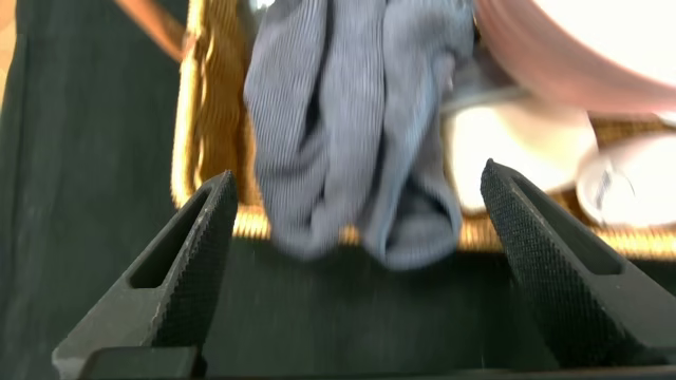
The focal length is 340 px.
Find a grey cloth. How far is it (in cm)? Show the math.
Pixel: (353, 59)
Endpoints: (256, 134), (438, 134)
Size in the image = 438 - 256 = 182 px
Actual size ≈ 8.5 cm
Distance from the camera = focal length × actual size / size in the image = 340 × 8.5 / 182 = 15.9 cm
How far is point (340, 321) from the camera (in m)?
0.22
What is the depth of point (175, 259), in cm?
8.5
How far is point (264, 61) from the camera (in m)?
0.16
